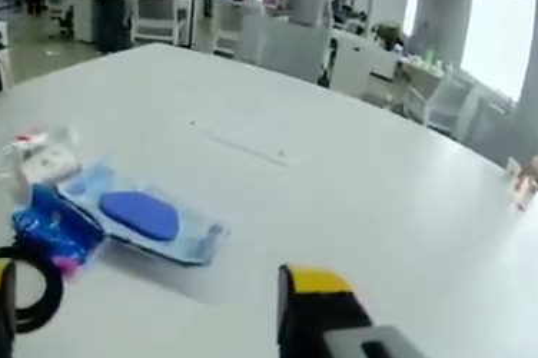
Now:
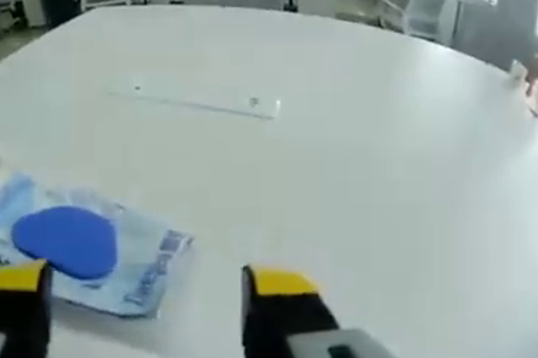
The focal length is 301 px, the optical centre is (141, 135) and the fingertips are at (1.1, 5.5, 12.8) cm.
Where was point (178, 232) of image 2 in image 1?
[222, 224]
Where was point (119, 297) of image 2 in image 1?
[181, 253]
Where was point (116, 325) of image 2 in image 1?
[174, 279]
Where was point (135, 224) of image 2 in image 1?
[192, 213]
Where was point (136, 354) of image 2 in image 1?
[187, 300]
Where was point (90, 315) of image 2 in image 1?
[157, 266]
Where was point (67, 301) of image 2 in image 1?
[145, 249]
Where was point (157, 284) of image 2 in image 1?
[208, 250]
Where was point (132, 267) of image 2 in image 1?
[189, 238]
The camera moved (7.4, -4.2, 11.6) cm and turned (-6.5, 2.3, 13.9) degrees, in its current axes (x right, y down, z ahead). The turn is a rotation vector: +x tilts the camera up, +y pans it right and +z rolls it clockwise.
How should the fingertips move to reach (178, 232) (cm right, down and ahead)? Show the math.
Same point in image 1: (222, 224)
Lens distortion: small
Without the rotation = (222, 224) rotated by (6.5, -2.3, -13.9) degrees = (222, 168)
Parallax in y = 168 − 232 = -64 px
Pixels from centre = 168 − 135 = 33 px
Depth = (focal length × move down − pixels from centre × move ahead) / parallax = (301 × (-4.2) − 33 × 11.6) / (-64) = (-1264.2 − 382.8) / (-64) = -1647 / (-64) = 25.7 cm
Right of the camera ≈ 3.3 cm
Down from the camera ≈ 8.6 cm
From the fingertips = (right, down, depth) − fingertips = (3.3, 8.6, 25.7) − (1.1, 5.5, 12.8) = (2.2, 3.1, 12.9) cm
Between the fingers? no
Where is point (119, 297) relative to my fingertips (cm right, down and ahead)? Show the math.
Same point in image 1: (181, 253)
Lens distortion: too large to triangulate
Depth by eye ≈ 19.7 cm
Right of the camera ≈ -1.6 cm
Down from the camera ≈ 11.8 cm
From the fingertips = (right, down, depth) − fingertips = (-1.6, 11.8, 19.7) − (1.1, 5.5, 12.8) = (-2.7, 6.3, 6.9) cm
Between the fingers? no
